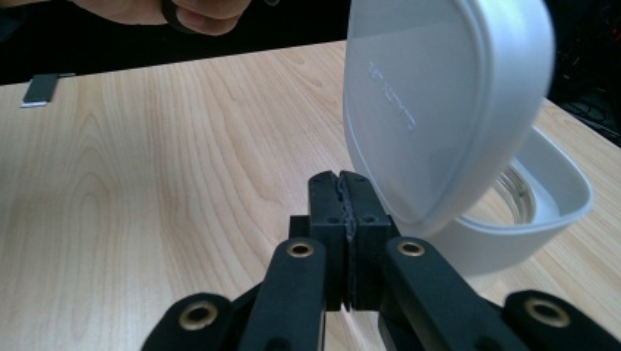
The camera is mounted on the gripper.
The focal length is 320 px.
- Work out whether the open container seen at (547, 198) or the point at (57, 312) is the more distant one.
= point at (57, 312)
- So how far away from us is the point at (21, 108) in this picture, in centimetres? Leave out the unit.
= 28.2
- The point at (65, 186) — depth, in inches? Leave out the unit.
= 9.2
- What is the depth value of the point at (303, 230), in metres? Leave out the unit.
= 0.091
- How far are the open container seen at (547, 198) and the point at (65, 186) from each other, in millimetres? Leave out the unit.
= 304
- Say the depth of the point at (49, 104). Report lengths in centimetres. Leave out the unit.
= 28.8
